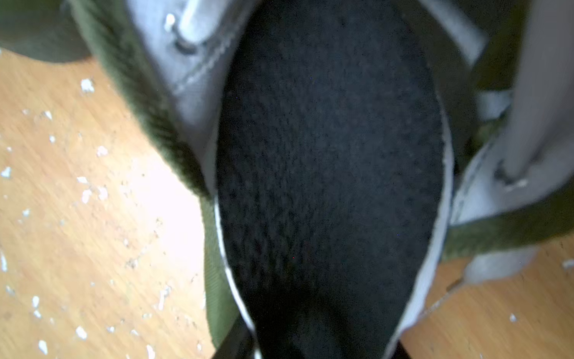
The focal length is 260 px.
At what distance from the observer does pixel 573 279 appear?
14.6cm

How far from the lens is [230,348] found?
0.075m

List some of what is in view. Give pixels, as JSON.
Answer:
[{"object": "insole", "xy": [329, 157]}]

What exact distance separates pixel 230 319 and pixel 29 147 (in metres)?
0.190

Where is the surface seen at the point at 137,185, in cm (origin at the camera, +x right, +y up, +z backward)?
(-9.8, -0.3, -17.6)

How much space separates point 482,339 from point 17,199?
315 mm

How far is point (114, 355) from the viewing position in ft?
0.613

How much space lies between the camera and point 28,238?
7.47 inches

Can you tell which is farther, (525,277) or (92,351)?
(92,351)

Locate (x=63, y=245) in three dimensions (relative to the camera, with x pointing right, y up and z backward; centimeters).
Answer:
(-15.1, -4.1, -18.7)

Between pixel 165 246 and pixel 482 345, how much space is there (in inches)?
8.13

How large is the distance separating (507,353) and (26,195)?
325mm

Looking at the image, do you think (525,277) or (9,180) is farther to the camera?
(9,180)

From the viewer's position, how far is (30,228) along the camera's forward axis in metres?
0.189

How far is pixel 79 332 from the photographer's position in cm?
18.9

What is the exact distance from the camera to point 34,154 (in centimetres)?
18.5

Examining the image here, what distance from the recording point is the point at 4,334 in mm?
196
